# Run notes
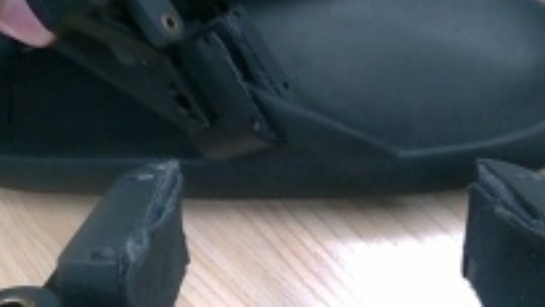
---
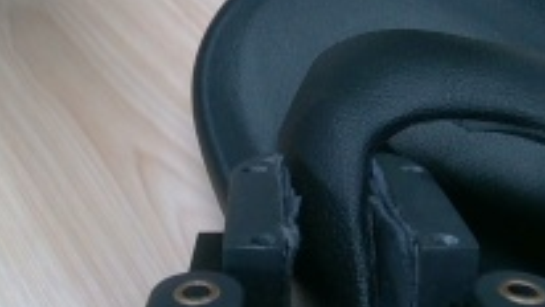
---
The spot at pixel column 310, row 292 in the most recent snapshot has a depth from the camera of 9.0 cm.
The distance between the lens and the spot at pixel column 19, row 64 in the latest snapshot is 26.5 cm.
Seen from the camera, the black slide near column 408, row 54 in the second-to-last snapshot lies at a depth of 21.0 cm.
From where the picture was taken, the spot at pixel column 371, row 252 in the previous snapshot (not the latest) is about 19.5 cm away.
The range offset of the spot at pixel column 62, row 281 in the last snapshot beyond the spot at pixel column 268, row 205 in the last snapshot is 11.8 cm.
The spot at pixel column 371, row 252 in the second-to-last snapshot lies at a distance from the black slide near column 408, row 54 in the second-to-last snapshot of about 7.3 cm.
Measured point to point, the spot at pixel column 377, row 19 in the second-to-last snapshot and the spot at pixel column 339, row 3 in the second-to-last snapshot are 1.7 cm apart.
